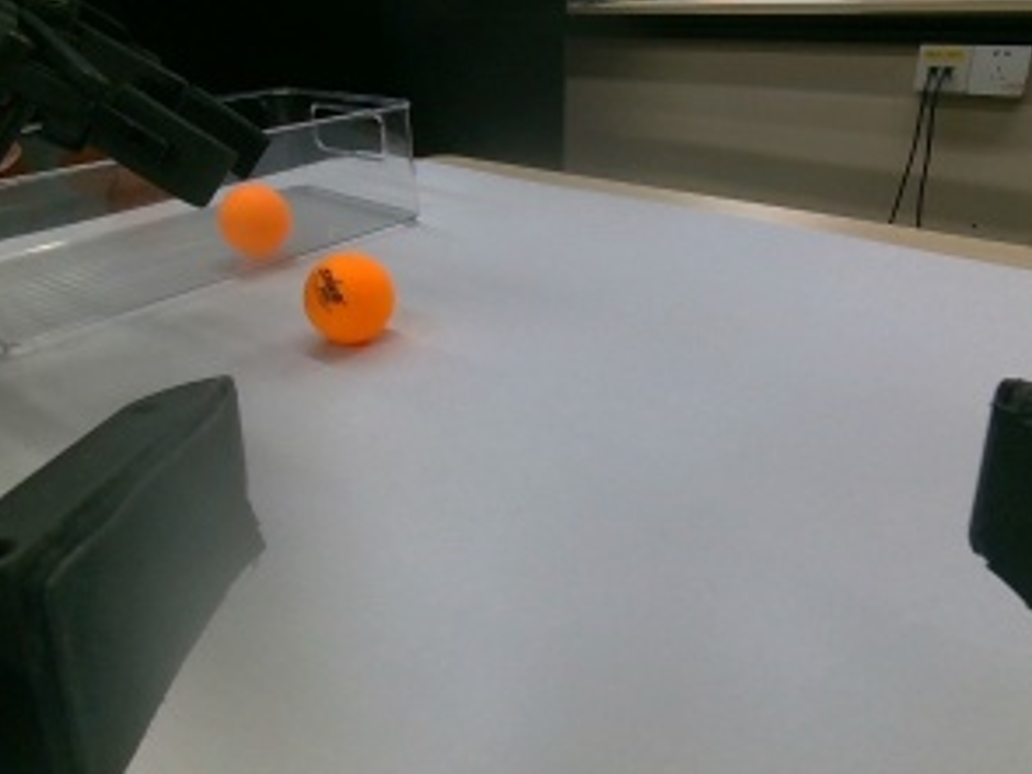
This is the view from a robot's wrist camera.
In this image, the depth of the box at [57, 246] is roughly 34.6 centimeters.
Relative to the camera, the orange ball at [351, 281] sits at a depth of 32.4 centimeters.
Going straight from the box at [57, 246] to the orange ball at [351, 281] covers 14.4 centimeters.
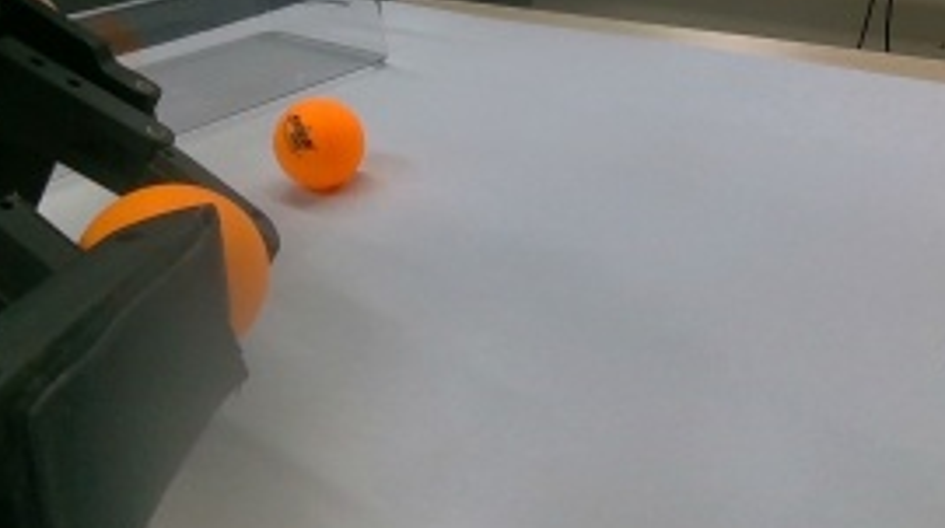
In this image, the depth of the orange ball at [316, 131] is roughly 32.3 centimeters.
